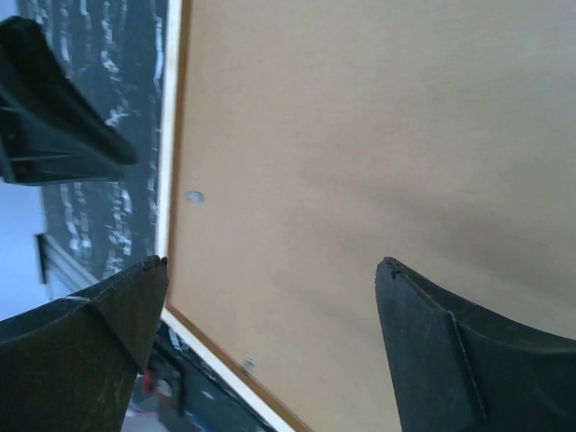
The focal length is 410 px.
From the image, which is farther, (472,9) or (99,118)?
(99,118)

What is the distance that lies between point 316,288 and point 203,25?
0.195 meters

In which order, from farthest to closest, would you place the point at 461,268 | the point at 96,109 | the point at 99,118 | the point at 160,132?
1. the point at 96,109
2. the point at 160,132
3. the point at 99,118
4. the point at 461,268

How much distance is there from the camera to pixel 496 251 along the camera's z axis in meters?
0.178

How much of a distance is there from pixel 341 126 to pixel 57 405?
18.1 cm

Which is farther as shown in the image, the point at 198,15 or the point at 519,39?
the point at 198,15

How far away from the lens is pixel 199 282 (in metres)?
0.345

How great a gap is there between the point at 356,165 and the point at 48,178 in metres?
0.237

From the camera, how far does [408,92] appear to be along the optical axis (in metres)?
0.191

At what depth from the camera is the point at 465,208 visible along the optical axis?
0.603 ft

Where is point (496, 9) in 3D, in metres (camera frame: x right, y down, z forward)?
(0.085, -0.084, 0.164)

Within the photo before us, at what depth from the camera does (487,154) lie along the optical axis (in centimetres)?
17.3

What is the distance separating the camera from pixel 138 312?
12.1 cm

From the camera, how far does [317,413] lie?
0.278 m

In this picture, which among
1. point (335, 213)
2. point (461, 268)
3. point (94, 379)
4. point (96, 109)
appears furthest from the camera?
point (96, 109)

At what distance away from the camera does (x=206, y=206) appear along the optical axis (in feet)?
1.040

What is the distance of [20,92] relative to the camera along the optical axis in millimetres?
264

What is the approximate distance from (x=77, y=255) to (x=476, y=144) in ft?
1.811

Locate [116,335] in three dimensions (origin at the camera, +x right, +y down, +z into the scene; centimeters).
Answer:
(-4.5, 3.1, 10.4)

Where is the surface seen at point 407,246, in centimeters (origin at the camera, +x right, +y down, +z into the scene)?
(6.1, 1.6, 20.7)

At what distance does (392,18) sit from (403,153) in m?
0.064

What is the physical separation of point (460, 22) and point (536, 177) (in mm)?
73

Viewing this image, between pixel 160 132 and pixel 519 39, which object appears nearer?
pixel 519 39
